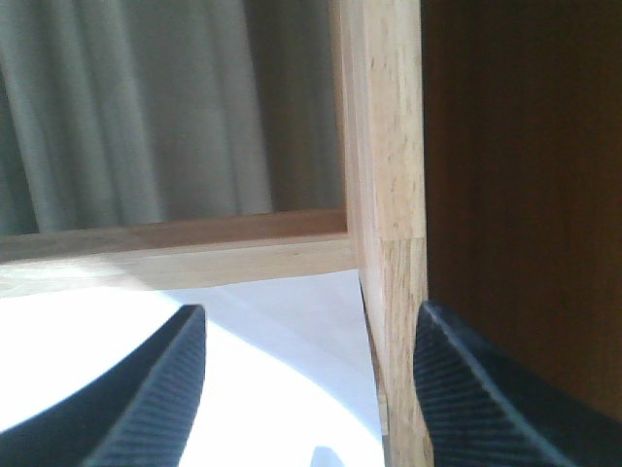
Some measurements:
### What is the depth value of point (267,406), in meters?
0.23 meters.

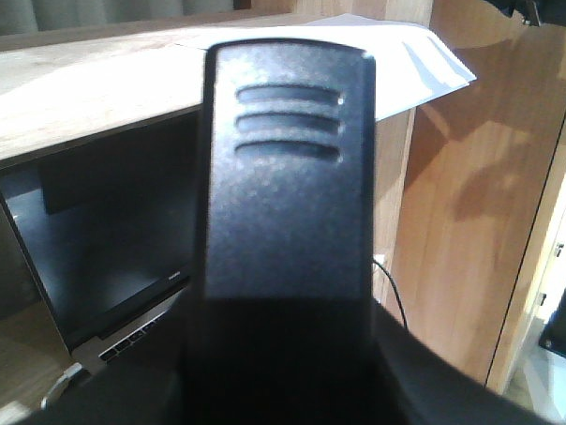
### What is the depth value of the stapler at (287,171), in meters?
0.08 meters.

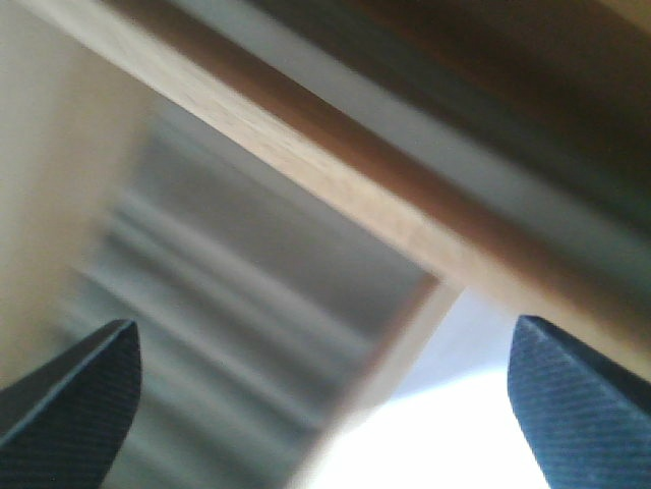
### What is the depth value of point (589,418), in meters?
0.09 meters.

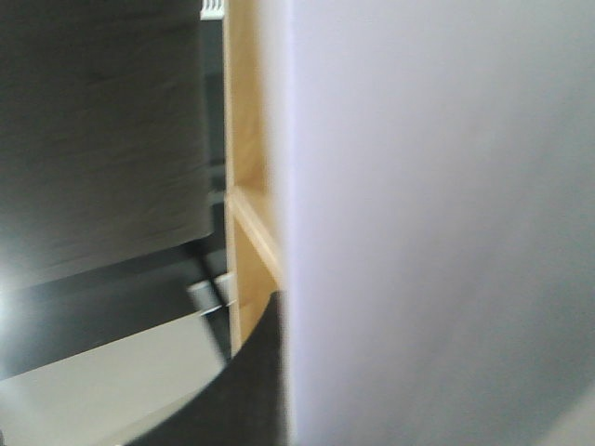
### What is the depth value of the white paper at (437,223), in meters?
0.10 meters.

